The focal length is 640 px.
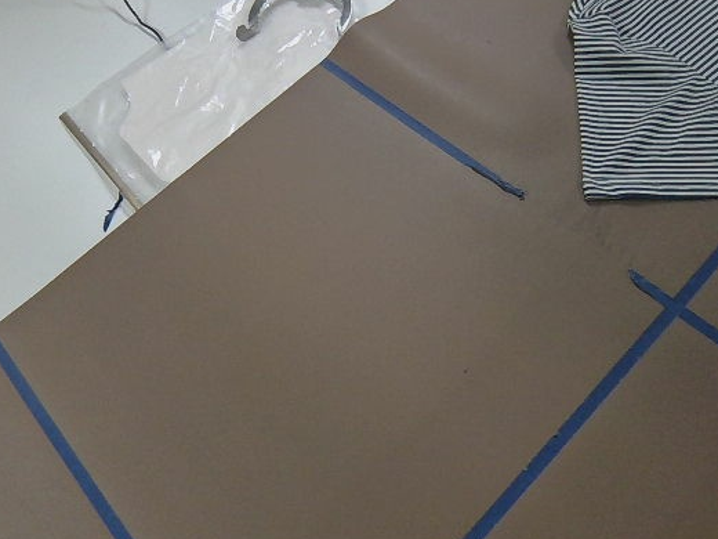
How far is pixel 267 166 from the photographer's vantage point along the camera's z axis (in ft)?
1.956

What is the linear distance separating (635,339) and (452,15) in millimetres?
371

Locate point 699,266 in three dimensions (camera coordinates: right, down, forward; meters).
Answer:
(0.262, -0.003, 0.492)

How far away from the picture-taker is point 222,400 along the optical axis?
0.503m

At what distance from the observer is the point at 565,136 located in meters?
0.563

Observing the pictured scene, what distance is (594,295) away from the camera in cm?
49.5

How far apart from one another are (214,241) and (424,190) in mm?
190

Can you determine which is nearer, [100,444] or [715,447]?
[715,447]

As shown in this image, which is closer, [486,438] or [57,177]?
[486,438]

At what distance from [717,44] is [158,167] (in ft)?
1.937

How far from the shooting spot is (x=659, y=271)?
496 mm

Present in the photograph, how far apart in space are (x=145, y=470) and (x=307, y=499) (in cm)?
12.6

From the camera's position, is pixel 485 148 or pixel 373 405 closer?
pixel 373 405

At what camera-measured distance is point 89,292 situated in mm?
564

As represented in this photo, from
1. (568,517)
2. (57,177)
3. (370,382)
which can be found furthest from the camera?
(57,177)

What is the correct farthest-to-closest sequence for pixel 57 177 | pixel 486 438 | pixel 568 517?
pixel 57 177
pixel 486 438
pixel 568 517

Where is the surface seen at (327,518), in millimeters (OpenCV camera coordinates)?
(-22, 174, 454)

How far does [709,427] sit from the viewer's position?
44.1 centimetres

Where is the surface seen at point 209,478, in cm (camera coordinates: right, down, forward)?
(-11.0, 15.4, 47.8)

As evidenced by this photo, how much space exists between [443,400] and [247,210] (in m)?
0.242

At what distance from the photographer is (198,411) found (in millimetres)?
502

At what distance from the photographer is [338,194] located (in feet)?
1.875

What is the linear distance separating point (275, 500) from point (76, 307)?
0.246 m
